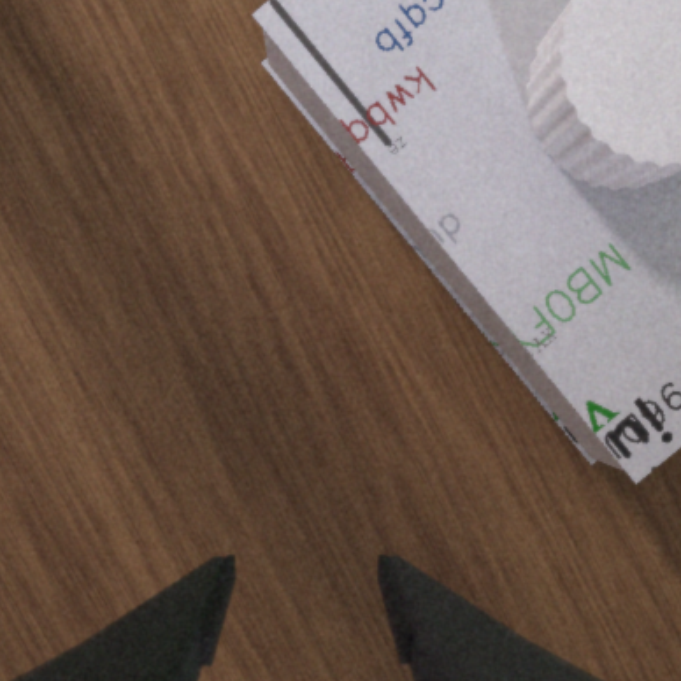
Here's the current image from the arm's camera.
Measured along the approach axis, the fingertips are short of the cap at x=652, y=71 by 41 millimeters.
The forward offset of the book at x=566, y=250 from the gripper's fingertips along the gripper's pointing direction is 66 millimeters.
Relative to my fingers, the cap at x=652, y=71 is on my right.
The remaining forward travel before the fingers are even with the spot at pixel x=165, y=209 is 101 millimeters.
